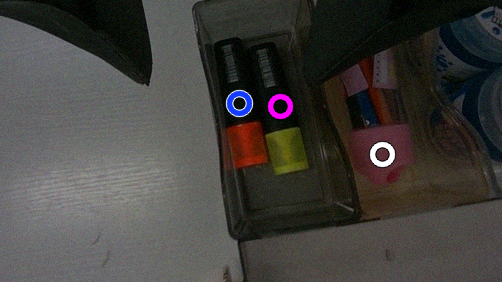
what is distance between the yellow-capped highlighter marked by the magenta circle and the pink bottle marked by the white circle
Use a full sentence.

The yellow-capped highlighter marked by the magenta circle and the pink bottle marked by the white circle sit about 7.8 centimetres from each other.

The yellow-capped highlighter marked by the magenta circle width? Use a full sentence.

In reality, the yellow-capped highlighter marked by the magenta circle is 2.4 centimetres wide.

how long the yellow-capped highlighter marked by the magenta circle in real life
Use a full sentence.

The true length of the yellow-capped highlighter marked by the magenta circle, not its pixel size, is 10.3 centimetres.

